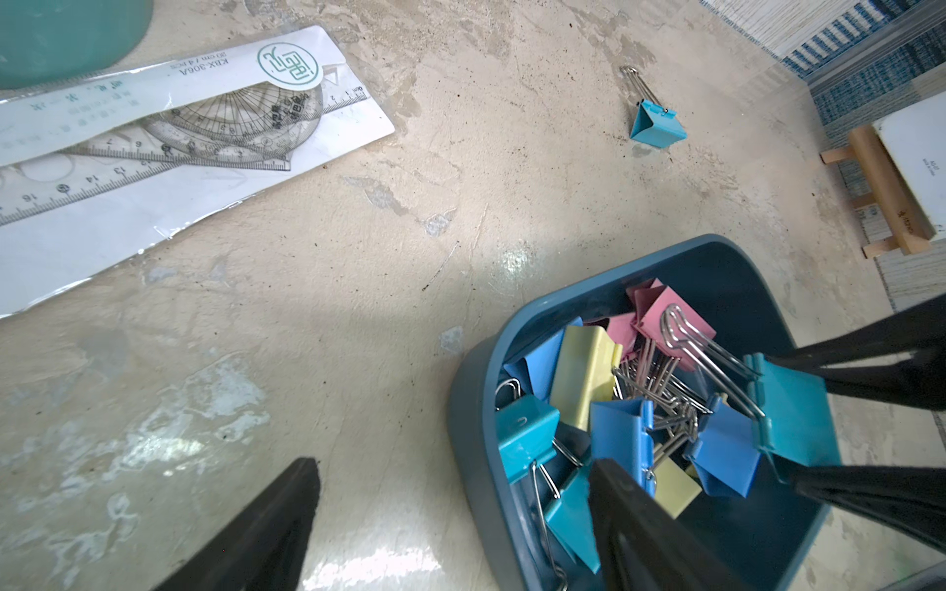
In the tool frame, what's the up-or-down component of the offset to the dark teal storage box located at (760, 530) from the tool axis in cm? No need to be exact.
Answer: down 11
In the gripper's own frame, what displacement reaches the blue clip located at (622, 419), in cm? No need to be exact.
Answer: right 7, down 3 and forward 5
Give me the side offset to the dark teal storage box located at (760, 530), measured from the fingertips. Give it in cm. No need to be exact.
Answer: right 17
